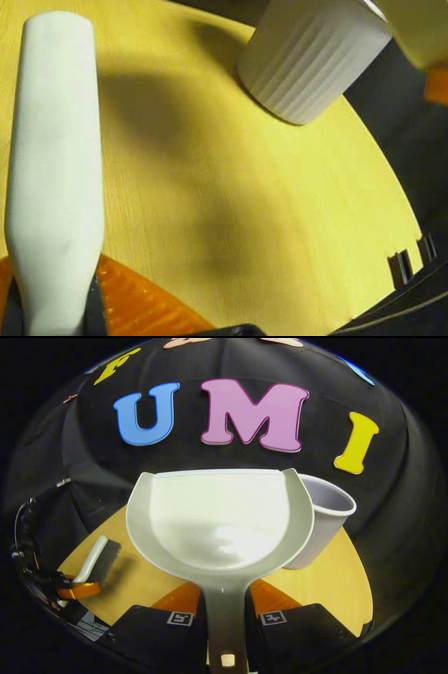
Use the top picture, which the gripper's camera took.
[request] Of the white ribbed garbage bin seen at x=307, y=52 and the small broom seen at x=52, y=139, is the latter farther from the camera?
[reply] Nope.
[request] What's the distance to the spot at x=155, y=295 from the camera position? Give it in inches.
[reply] 4.7
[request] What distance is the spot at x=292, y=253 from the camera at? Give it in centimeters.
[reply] 40.3
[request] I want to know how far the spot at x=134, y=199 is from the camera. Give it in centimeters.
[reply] 31.5
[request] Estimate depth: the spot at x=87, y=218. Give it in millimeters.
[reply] 108
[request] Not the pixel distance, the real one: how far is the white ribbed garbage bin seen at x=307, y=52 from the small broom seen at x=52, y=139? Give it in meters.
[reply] 0.467
